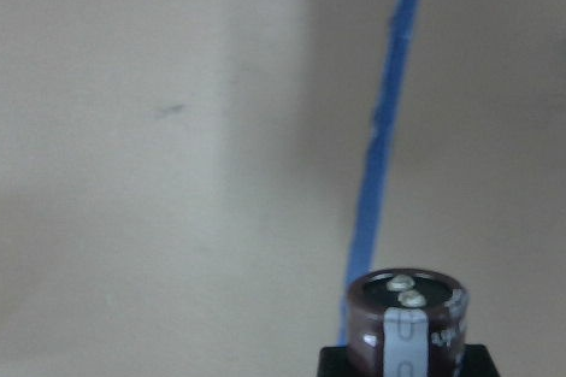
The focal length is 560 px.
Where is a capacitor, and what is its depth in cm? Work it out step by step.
Location: (405, 311)
Edge pixels: (351, 367), (460, 367)
Apparent size = 460 - 351 = 109 px
Actual size ≈ 2.6 cm
Distance from the camera = focal length × actual size / apparent size = 560 × 2.6 / 109 = 13.4 cm
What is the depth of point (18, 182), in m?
0.231
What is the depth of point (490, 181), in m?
0.238
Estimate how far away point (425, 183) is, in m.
0.237
